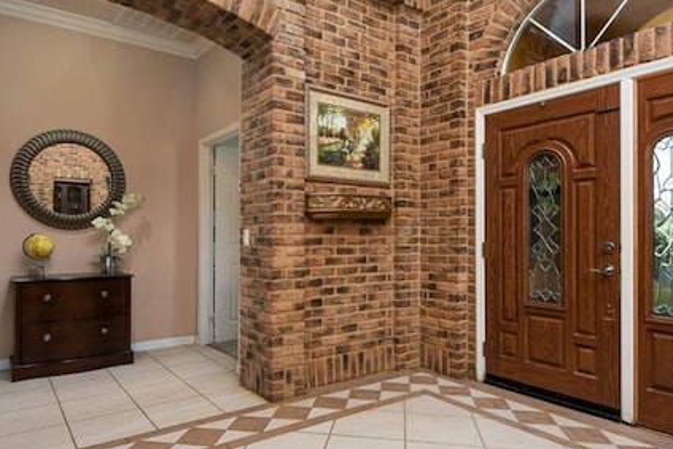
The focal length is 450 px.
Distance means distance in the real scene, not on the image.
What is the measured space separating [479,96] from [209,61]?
2.81m

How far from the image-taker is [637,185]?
280 cm

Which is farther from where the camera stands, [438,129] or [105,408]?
[438,129]

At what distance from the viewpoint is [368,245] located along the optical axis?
3582 millimetres

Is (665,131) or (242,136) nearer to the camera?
(665,131)

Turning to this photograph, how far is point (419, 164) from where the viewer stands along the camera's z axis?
152 inches

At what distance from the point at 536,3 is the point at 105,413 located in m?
4.06

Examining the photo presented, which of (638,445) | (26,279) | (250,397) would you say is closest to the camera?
(638,445)

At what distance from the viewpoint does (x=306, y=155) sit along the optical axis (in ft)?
10.5

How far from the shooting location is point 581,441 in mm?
2586

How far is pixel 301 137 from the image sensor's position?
123 inches

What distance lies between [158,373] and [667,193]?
12.5 feet

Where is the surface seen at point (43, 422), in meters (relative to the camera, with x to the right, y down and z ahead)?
(-1.82, 1.23, 2.66)

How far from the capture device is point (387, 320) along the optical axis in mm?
3688

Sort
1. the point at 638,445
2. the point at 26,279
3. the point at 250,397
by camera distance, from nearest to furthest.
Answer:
the point at 638,445 → the point at 250,397 → the point at 26,279

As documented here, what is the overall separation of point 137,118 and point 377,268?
293cm

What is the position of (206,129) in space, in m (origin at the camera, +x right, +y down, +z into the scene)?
(-1.41, -1.01, 4.72)

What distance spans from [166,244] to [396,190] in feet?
8.36

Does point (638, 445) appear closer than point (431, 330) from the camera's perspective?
Yes

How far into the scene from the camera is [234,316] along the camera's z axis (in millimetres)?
5000

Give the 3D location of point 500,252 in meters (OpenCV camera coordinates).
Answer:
(1.19, 0.20, 3.44)

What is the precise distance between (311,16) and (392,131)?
108 centimetres

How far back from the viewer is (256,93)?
318 cm
